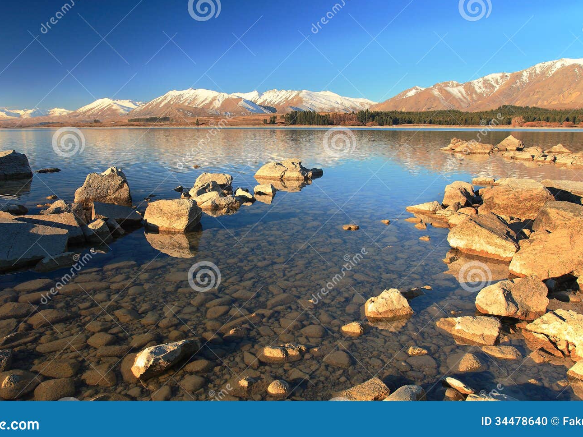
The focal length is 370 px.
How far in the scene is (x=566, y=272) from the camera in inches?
443

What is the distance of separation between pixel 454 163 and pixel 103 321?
132 feet

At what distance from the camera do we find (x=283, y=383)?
6.72 metres

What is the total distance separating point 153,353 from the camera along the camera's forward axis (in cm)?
687

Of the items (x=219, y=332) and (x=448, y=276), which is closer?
(x=219, y=332)

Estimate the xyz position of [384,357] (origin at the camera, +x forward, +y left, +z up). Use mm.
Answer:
(7699, -1893, -2844)

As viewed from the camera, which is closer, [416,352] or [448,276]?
[416,352]

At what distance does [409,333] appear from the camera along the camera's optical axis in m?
8.63

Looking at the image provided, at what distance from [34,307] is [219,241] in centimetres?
694

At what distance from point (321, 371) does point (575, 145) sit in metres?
73.5

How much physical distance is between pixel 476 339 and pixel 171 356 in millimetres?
6497

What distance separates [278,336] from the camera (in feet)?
27.5

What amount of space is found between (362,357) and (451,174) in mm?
29551

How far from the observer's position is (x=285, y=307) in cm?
968

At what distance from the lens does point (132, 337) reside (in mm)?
8108

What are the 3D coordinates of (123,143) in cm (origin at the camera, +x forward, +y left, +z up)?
(7035, 3260, 1450)

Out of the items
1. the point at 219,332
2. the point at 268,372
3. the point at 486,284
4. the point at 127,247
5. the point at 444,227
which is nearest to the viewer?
the point at 268,372

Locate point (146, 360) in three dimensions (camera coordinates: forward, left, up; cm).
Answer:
(674, 268, -263)

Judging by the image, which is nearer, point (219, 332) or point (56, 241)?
point (219, 332)

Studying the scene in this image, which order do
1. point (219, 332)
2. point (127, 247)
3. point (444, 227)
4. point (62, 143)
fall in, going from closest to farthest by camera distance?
point (219, 332)
point (127, 247)
point (444, 227)
point (62, 143)

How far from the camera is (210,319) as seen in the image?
9021 mm

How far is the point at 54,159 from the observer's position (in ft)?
145

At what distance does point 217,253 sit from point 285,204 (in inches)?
353
